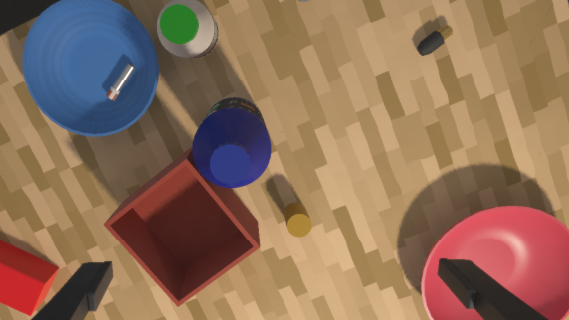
The arm brings its fingertips to the bottle at (x=187, y=28) by translating the gripper 5 cm left, 7 cm up and 29 cm forward.
The arm brings its fingertips to the battery by translating the gripper 13 cm left, 1 cm up and 42 cm forward.
The arm brings its fingertips to the point at (x=321, y=59) by translating the gripper 8 cm right, 4 cm up and 44 cm forward.
From the viewpoint of this photo, the cylinder is 54 cm away.
